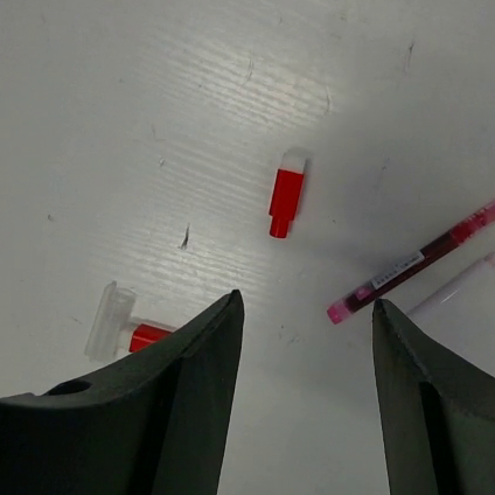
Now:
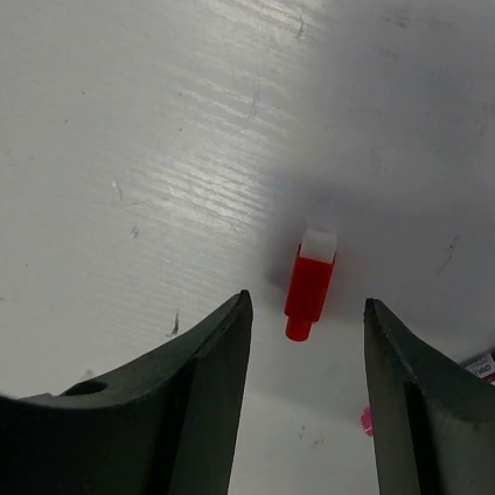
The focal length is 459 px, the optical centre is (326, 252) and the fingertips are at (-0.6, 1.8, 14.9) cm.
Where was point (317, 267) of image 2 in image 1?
[293, 177]
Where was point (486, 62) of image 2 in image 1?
[395, 41]
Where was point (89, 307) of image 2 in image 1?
[120, 225]
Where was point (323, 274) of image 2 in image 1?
[297, 182]
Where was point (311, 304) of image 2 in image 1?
[288, 206]
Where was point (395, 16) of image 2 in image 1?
[338, 13]
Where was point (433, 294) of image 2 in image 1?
[375, 202]
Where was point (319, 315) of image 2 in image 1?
[294, 215]
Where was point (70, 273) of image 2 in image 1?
[109, 197]
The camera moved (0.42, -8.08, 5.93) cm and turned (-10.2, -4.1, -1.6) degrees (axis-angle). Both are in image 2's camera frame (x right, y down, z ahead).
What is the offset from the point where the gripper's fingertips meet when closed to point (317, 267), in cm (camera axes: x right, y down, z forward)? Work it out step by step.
Same point in image 1: (293, 177)
Lens distortion: small
Corrected for the turn = (293, 177) rotated by (10.2, 4.1, 1.6) degrees = (329, 89)
Shift in y = 89 - 267 = -178 px
Pixels from centre = 89 - 252 = -163 px
Depth = (focal length * move down - pixels from centre * move ahead) / shift = (459 * (-8.08) - (-163) * 5.93) / (-178) = (-3708.72 - (-966.59)) / (-178) = -2742.13 / (-178) = 15.4 cm
Right of the camera = (x - centre x) * depth / focal length = (317 - 326) * 15.4 / 459 = -0.3 cm
Down from the camera = (y - centre y) * depth / focal length = (267 - 252) * 15.4 / 459 = 0.5 cm
Offset = (right, down, depth) - fingertips = (-0.3, 0.5, 15.4) - (-0.6, 1.8, 14.9) = (0.3, -1.3, 0.5) cm
Between the fingers? maybe
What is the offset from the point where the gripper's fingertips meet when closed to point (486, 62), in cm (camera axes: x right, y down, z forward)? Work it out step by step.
Same point in image 1: (395, 41)
Lens distortion: small
Corrected for the turn = (395, 41) rotated by (10.2, 4.1, 1.6) degrees = (446, -69)
Shift in y = -69 - 62 = -131 px
Pixels from centre = -69 - 252 = -321 px
Depth = (focal length * move down - pixels from centre * move ahead) / shift = (459 * (-8.08) - (-321) * 5.93) / (-131) = (-3708.72 - (-1903.53)) / (-131) = -1805.19 / (-131) = 13.8 cm
Right of the camera = (x - centre x) * depth / focal length = (486 - 326) * 13.8 / 459 = 4.8 cm
Down from the camera = (y - centre y) * depth / focal length = (62 - 252) * 13.8 / 459 = -5.7 cm
Offset = (right, down, depth) - fingertips = (4.8, -5.7, 13.8) - (-0.6, 1.8, 14.9) = (5.4, -7.5, -1.1) cm
Between the fingers? no
